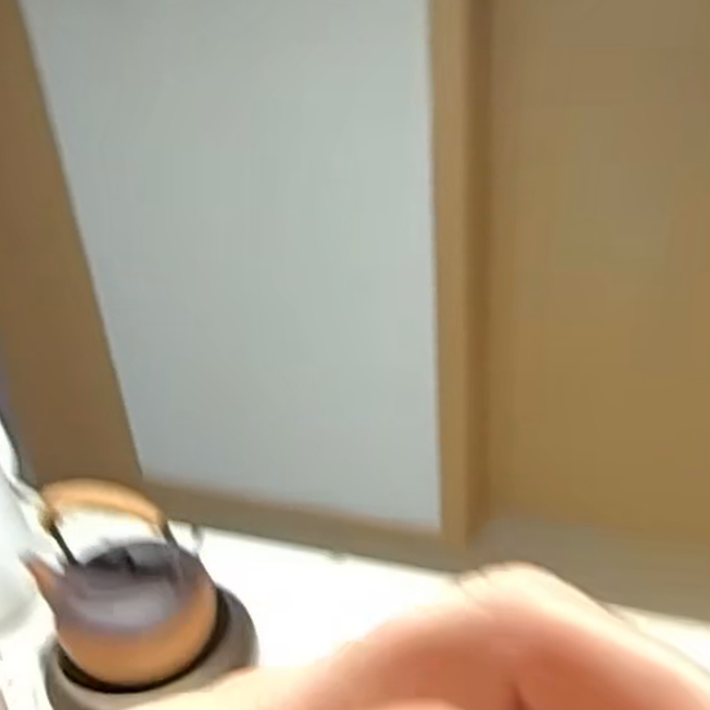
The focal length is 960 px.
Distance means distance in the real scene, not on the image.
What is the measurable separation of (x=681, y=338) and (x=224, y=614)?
1.365m

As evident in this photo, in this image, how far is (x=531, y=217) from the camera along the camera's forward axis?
1975 millimetres

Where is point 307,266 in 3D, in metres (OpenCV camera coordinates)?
(-0.108, -0.197, 2.187)

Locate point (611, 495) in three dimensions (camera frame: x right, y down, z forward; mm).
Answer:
(577, 317, 2134)

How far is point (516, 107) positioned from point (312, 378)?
29.96 inches

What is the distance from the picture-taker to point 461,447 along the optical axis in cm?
200.9

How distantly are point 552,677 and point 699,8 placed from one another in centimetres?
185.6

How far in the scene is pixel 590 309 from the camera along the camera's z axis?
202.1 centimetres

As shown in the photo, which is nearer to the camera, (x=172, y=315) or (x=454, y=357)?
(x=454, y=357)

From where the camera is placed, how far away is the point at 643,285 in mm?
1974

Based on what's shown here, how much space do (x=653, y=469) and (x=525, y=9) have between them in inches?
38.68

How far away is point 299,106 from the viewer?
2052mm

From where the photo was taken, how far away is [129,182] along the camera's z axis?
211.3 cm

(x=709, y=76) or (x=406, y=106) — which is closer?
(x=709, y=76)

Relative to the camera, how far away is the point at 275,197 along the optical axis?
214.0 centimetres

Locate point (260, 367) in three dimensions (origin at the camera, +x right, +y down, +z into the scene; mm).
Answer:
(-224, 33, 2280)

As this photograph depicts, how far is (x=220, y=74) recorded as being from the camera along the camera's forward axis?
2032mm

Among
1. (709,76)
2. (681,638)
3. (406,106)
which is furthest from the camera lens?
(406,106)

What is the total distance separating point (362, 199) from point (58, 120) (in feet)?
2.138

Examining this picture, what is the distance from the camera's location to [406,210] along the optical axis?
6.876 feet

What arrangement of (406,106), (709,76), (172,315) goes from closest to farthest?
1. (709,76)
2. (406,106)
3. (172,315)

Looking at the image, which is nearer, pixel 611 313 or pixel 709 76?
pixel 709 76

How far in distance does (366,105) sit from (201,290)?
1.842 ft
